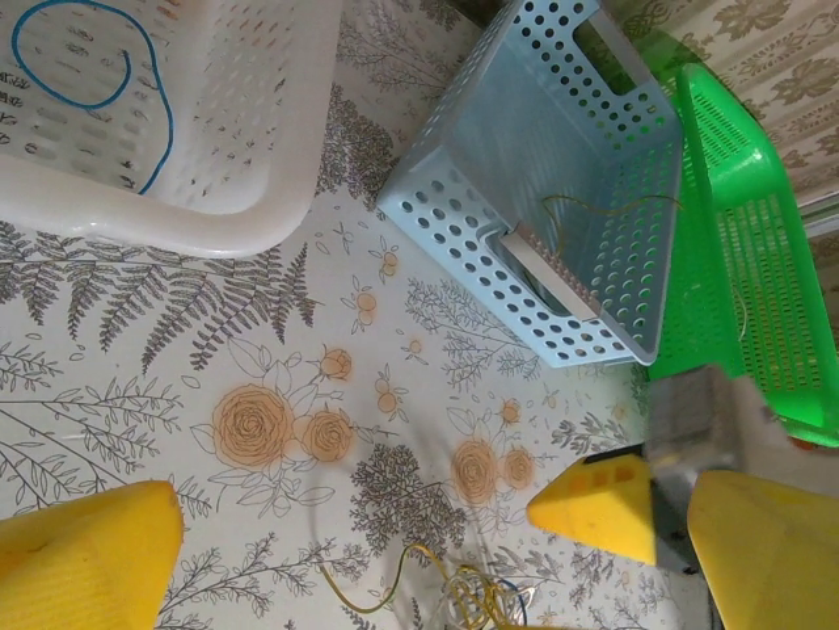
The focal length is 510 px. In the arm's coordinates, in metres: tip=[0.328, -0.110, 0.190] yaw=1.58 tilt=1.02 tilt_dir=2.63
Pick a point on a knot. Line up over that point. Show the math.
Knot: at (473, 597)
Going straight down, the gripper lands at: (182, 513)
Offset right in the picture ≈ 0.169 m
Offset up in the picture ≈ -0.048 m
Picture right, in the arm's axes = (cos(yaw), sin(yaw)) = (cos(1.58), sin(1.58)) = (-0.009, 1.000)
Picture up, in the arm's axes = (-sin(yaw), cos(yaw)) = (-1.000, -0.009)
Move = offset right × picture right + offset up × picture up = 0.169 × (-0.009, 1.000) + (-0.048) × (-1.000, -0.009) = (0.046, 0.169) m
New position = tip + move = (0.328, -0.110) + (0.046, 0.169) = (0.374, 0.059) m
Length of the move = √(0.046² + 0.169²) = 0.175 m
Lined up to begin with (within 0.02 m)? 0.175 ≥ 0.02, so no
